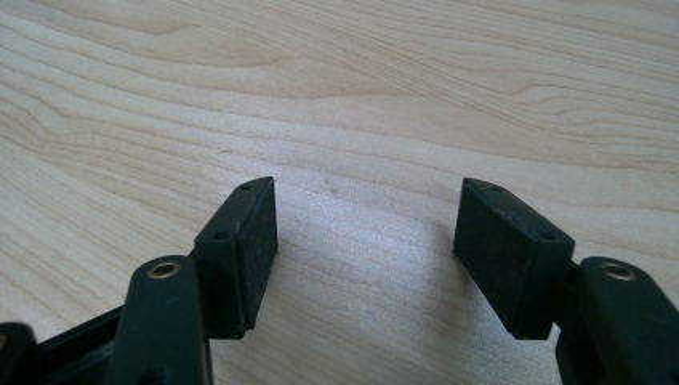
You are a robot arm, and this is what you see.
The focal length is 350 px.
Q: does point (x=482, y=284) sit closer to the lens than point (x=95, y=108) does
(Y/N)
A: Y.
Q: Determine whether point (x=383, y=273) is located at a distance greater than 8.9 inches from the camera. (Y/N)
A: N.
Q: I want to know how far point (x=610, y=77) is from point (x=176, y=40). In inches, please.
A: 7.4 inches.
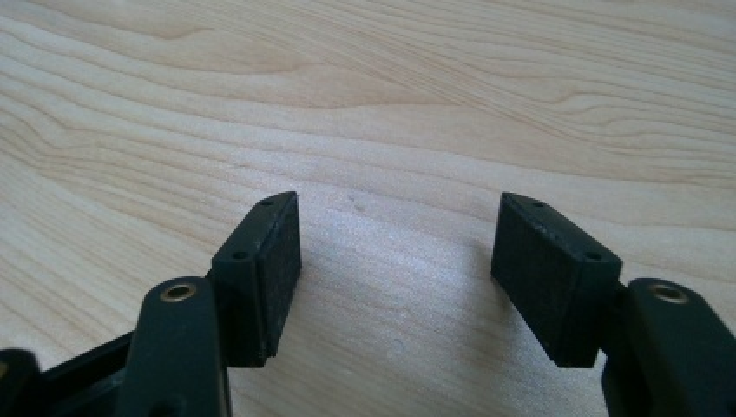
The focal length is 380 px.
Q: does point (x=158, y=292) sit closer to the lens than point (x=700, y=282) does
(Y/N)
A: Y.
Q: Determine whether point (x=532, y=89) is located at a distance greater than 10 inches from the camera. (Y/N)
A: N.
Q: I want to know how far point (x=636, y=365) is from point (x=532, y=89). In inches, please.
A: 4.4 inches.
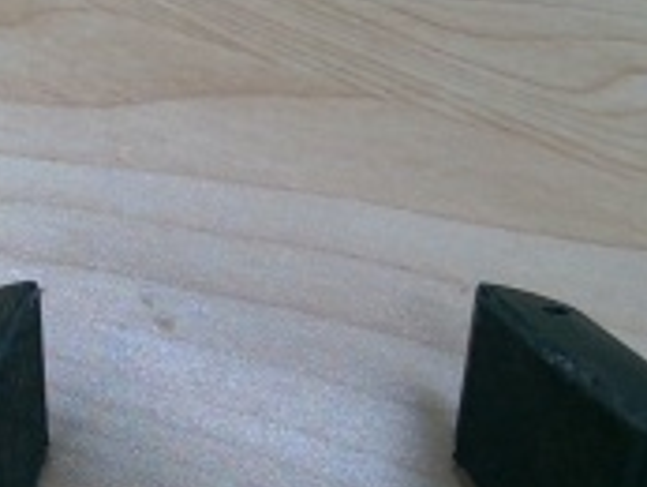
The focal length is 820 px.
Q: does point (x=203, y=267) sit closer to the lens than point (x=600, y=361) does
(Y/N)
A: N.
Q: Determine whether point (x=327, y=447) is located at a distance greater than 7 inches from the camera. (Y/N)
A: N.
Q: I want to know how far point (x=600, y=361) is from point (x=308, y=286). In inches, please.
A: 2.0 inches.
